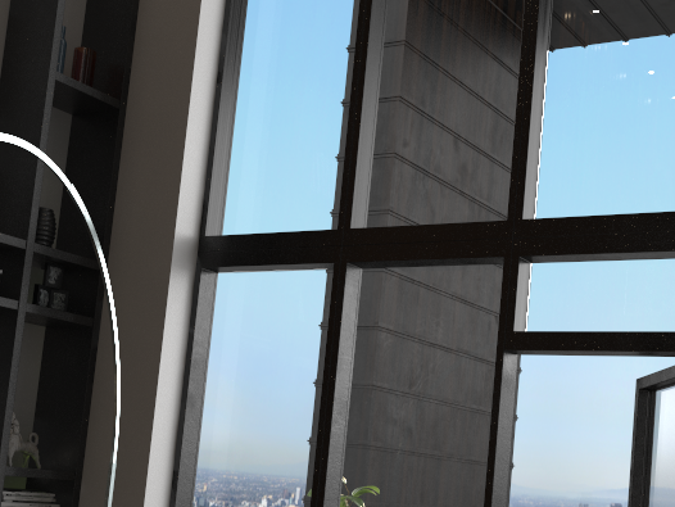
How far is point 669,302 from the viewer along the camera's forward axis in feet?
14.0

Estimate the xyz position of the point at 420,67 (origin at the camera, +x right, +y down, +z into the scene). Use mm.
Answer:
(381, -836, 5192)

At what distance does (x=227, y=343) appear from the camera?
18.0 feet

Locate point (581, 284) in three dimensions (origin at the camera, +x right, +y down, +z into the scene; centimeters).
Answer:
(99, 12, 448)

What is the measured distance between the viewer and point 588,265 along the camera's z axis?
4.48 metres

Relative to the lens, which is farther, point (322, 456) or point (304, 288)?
point (304, 288)

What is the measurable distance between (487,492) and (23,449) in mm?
2318

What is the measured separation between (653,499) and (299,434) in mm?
1617

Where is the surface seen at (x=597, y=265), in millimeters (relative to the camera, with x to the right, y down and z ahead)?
(1044, 44, 4461)

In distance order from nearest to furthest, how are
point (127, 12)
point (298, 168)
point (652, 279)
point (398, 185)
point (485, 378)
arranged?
1. point (652, 279)
2. point (485, 378)
3. point (398, 185)
4. point (298, 168)
5. point (127, 12)

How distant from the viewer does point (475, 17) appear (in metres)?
5.08

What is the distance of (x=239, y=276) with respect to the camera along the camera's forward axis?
554cm

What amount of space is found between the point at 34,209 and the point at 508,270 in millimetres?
2227

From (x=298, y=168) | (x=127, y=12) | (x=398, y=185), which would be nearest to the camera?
(x=398, y=185)

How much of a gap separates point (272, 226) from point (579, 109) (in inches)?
63.6

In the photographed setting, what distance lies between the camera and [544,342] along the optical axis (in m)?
4.40

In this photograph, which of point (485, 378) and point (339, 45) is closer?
point (485, 378)

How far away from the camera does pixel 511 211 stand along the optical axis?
182 inches

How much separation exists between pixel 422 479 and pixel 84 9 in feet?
10.1

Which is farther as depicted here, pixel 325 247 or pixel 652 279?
pixel 325 247

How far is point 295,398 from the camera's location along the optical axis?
5180 mm

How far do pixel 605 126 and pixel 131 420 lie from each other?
8.41ft

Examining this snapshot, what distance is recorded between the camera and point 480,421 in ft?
15.1
